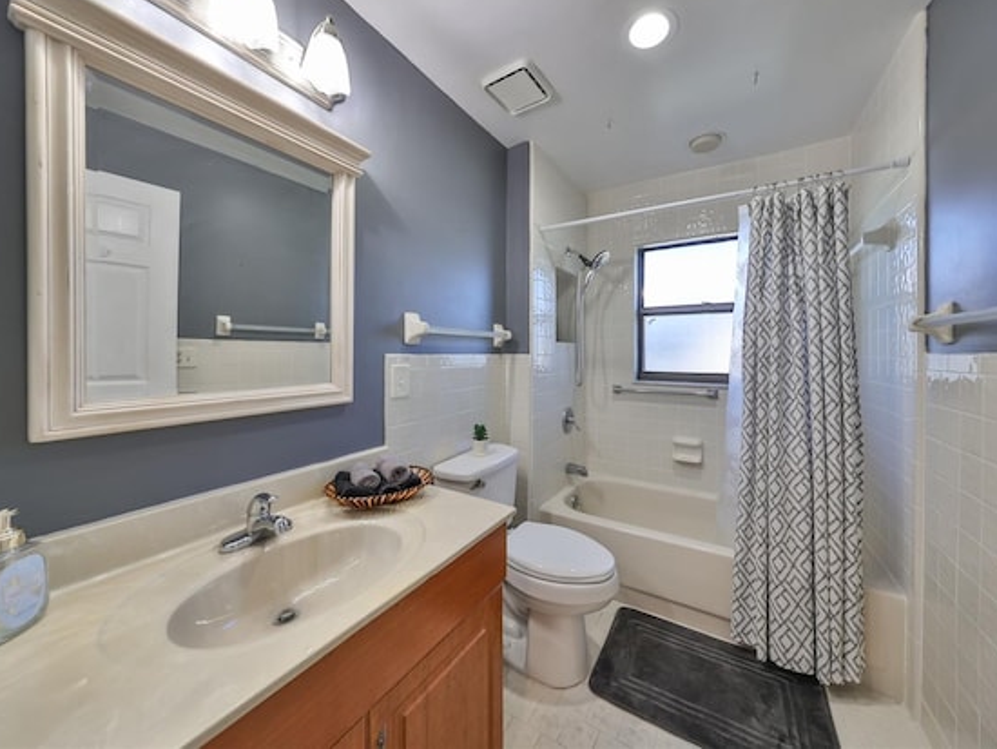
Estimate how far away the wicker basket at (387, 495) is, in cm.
100.3
